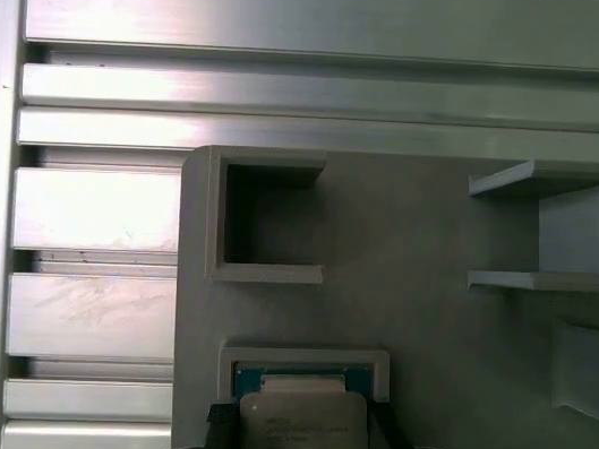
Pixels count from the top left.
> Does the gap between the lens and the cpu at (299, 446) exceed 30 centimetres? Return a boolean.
false
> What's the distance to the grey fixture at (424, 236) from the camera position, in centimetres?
17.0 centimetres
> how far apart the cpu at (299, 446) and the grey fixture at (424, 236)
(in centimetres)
8.6 centimetres
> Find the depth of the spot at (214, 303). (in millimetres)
160 millimetres
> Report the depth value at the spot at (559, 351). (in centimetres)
17.0 centimetres
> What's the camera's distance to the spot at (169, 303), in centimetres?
16.6 centimetres
